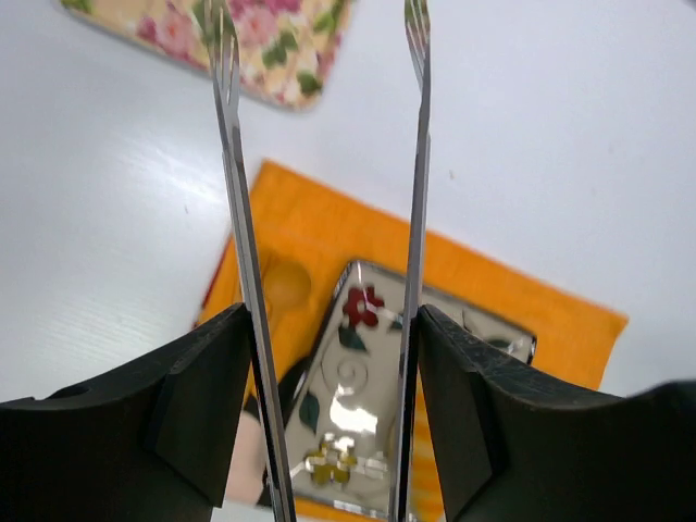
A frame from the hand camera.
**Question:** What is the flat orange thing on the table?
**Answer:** It looks like an orange cloth or mat.

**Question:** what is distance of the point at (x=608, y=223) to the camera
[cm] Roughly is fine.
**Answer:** 46

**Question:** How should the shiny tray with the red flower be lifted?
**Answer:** Grip its rim and keep it level.

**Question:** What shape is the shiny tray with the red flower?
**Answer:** Rectangular with rounded corners.

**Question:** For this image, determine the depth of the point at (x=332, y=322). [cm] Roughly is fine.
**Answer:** 37

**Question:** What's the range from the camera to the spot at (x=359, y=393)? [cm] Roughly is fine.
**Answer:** 38

